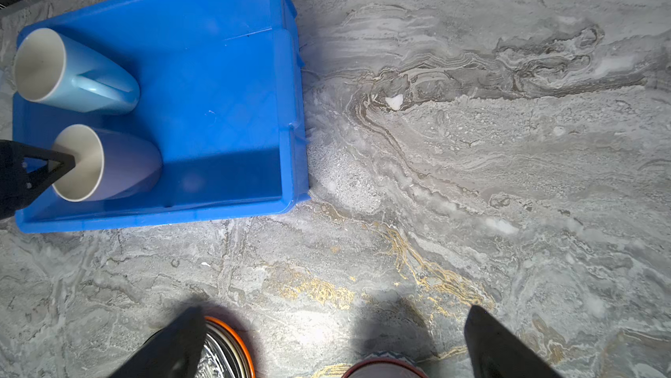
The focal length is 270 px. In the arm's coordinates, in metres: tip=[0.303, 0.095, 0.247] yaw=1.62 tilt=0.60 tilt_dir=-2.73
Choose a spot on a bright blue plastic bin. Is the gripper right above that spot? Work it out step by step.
Bright blue plastic bin: at (201, 35)
Spot straight below the gripper: (377, 231)
Gap right in the image ≈ -0.235 m
Gap up in the image ≈ 0.247 m
Image right, in the arm's axes = (cos(yaw), sin(yaw)) = (cos(1.62), sin(1.62)) = (-0.049, 0.999)
Image up, in the arm's axes = (-sin(yaw), cos(yaw)) = (-0.999, -0.049)
Move = gap right * image right + gap up * image up = -0.235 * (-0.049, 0.999) + 0.247 * (-0.999, -0.049) = (-0.235, -0.247) m
Target = tip + move = (0.303, 0.095) + (-0.235, -0.247) = (0.068, -0.152) m
Distance to move = sqrt((-0.235)^2 + (-0.247)^2) = 0.341 m
Lined up (within 0.02 m)? 0.341 >= 0.02, so no
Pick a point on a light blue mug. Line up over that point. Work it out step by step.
Light blue mug: at (66, 76)
Spot straight below the gripper: (377, 231)
Gap right in the image ≈ -0.342 m
Gap up in the image ≈ 0.168 m
Image right, in the arm's axes = (cos(yaw), sin(yaw)) = (cos(1.62), sin(1.62)) = (-0.049, 0.999)
Image up, in the arm's axes = (-sin(yaw), cos(yaw)) = (-0.999, -0.049)
Move = gap right * image right + gap up * image up = -0.342 * (-0.049, 0.999) + 0.168 * (-0.999, -0.049) = (-0.151, -0.350) m
Target = tip + move = (0.303, 0.095) + (-0.151, -0.350) = (0.152, -0.255) m
Distance to move = sqrt((-0.151)^2 + (-0.350)^2) = 0.381 m
Already lined up (within 0.02 m)? 0.381 >= 0.02, so no
